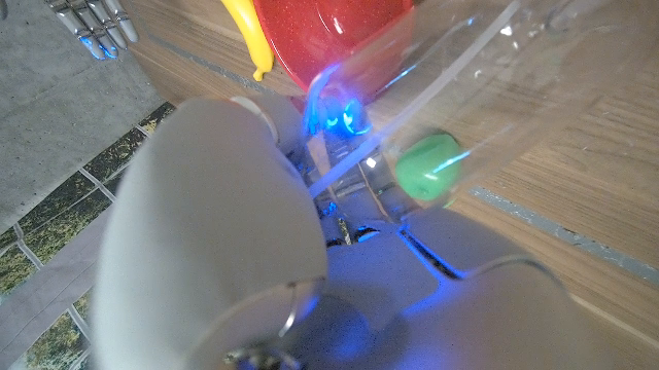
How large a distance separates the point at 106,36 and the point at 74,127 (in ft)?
1.855

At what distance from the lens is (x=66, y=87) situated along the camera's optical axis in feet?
2.079

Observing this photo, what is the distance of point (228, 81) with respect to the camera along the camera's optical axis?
1.569 ft

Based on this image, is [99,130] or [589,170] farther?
[99,130]

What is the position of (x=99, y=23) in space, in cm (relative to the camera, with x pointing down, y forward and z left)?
(-20.8, 31.2, 30.4)

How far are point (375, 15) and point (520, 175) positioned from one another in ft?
0.692

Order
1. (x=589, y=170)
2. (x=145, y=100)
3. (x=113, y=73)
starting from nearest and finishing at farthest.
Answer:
(x=589, y=170) < (x=113, y=73) < (x=145, y=100)

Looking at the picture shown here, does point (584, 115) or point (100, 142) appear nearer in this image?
point (584, 115)

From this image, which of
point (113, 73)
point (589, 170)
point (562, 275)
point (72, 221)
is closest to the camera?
point (589, 170)

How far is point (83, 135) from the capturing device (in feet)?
2.311

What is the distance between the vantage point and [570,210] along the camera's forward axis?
0.235 meters

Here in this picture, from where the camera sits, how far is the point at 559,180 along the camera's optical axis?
0.223 metres

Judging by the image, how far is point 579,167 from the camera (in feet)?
0.676

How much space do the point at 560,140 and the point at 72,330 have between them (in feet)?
2.731

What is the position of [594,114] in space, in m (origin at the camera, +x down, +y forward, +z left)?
(-0.053, 0.177, -0.207)

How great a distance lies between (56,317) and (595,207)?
0.904 m

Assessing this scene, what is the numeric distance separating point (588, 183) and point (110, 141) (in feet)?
3.631

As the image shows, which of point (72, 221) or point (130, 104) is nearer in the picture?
point (72, 221)

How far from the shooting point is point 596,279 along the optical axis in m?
0.269

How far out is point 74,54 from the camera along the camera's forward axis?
2.037ft

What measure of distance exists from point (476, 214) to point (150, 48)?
81.1 centimetres

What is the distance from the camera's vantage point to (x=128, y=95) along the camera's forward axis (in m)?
0.752

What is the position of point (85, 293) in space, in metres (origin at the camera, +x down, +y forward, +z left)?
(0.211, 0.514, 0.531)
